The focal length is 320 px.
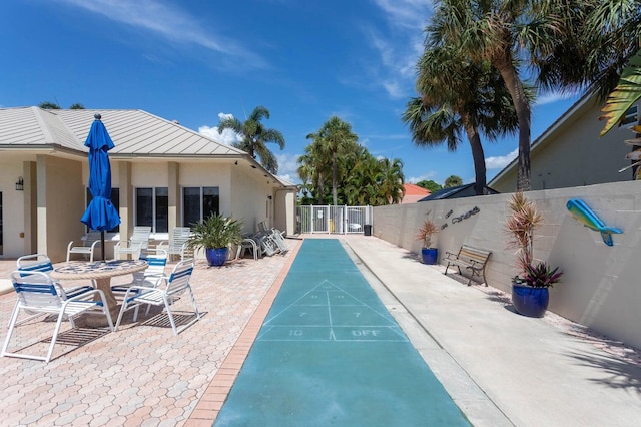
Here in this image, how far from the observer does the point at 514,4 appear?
818cm

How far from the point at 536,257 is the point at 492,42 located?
5678 millimetres

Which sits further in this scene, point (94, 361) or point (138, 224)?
point (138, 224)

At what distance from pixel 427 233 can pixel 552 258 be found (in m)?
6.26

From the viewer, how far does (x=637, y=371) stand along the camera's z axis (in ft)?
11.8

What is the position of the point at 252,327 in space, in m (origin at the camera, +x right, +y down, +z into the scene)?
(-1.08, 1.82, 5.12)

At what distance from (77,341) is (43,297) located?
2.84ft

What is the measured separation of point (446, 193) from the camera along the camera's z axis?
16.0 metres

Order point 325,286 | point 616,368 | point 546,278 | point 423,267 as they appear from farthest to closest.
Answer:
point 423,267 → point 325,286 → point 546,278 → point 616,368

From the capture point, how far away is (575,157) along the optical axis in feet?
41.8

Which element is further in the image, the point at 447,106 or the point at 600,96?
the point at 447,106

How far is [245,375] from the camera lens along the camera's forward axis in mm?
3623

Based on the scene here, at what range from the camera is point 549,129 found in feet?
44.2

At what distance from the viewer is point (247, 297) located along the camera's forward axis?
696 cm

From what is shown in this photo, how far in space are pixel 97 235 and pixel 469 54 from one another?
1331 centimetres

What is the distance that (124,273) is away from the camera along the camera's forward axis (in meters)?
4.95

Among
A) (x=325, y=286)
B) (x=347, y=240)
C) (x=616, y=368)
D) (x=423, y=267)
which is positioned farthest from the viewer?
(x=347, y=240)

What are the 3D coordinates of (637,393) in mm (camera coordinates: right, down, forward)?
(3160, 1792, 3186)

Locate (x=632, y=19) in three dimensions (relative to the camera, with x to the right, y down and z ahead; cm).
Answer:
(630, -391, 645)

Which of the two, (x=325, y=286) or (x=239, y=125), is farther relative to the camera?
(x=239, y=125)

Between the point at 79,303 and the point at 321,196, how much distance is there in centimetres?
3045

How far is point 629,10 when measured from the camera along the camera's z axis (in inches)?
253

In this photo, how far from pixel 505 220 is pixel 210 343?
6.64m
